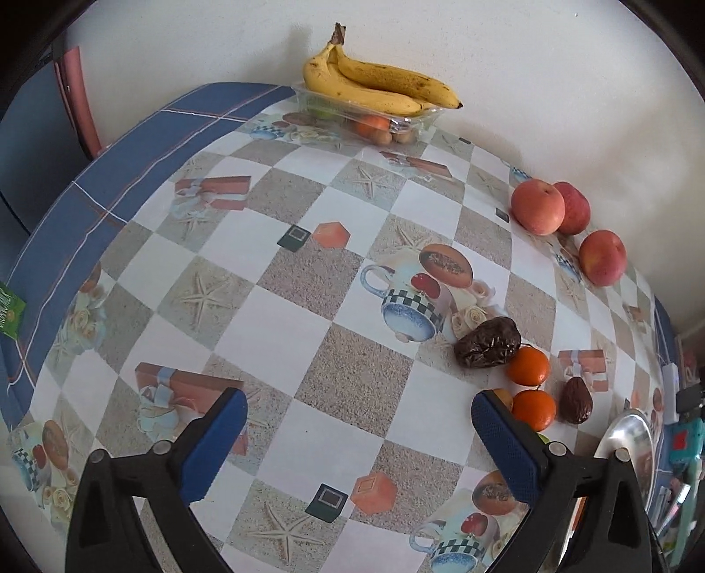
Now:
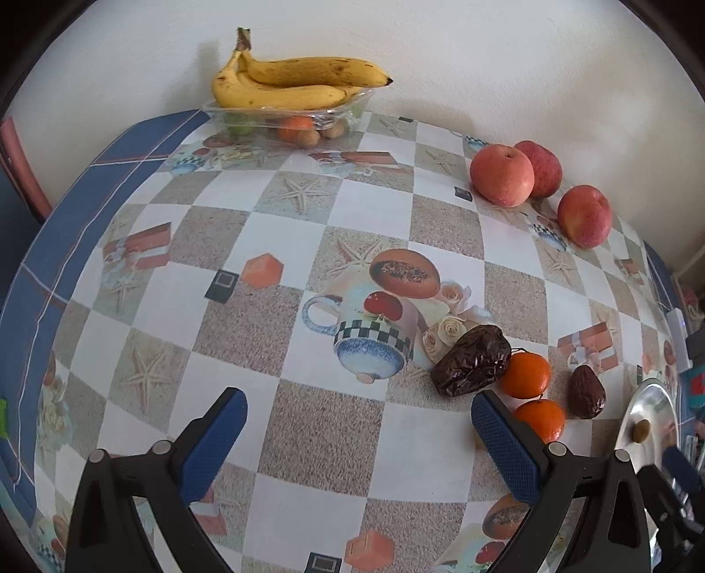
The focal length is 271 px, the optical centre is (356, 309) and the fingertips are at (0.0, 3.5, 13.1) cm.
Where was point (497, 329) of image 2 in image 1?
[512, 322]
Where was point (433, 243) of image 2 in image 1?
[472, 247]
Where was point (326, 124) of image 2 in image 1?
[401, 129]
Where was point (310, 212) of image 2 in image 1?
[378, 199]
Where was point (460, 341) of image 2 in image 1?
[482, 325]
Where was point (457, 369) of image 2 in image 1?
[477, 344]
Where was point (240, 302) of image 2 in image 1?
[309, 255]
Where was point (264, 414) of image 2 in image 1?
[312, 349]
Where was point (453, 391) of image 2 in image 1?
[470, 361]
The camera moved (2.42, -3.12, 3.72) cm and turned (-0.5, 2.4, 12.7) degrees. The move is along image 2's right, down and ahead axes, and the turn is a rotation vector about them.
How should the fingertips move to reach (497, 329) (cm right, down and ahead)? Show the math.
Same point in image 1: (512, 322)
Lens distortion: too large to triangulate
Depth by eye ≈ 15.8 cm
Right of the camera ≈ 9.1 cm
Down from the camera ≈ 1.3 cm
Offset = (right, down, depth) - fingertips = (9.1, 1.3, 15.8) - (0.0, 3.5, 13.1) = (9.1, -2.2, 2.7) cm
Between the fingers? no
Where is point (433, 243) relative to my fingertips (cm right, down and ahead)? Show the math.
Same point in image 1: (472, 247)
Lens distortion: too large to triangulate
Depth by eye ≈ 21.4 cm
Right of the camera ≈ 6.4 cm
Down from the camera ≈ -5.5 cm
Offset = (right, down, depth) - fingertips = (6.4, -5.5, 21.4) - (0.0, 3.5, 13.1) = (6.4, -9.0, 8.3) cm
Between the fingers? no
